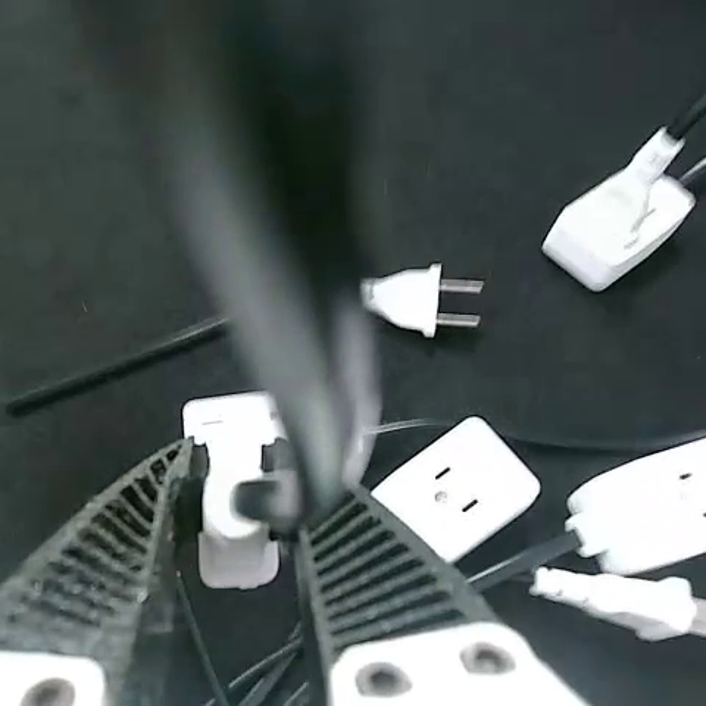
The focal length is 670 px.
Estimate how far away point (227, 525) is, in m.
0.112
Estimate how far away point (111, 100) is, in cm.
29.4
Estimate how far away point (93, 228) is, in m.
0.263
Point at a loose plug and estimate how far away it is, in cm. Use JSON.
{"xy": [422, 302], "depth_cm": 24.1}
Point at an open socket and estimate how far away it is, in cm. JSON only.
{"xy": [459, 487], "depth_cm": 19.5}
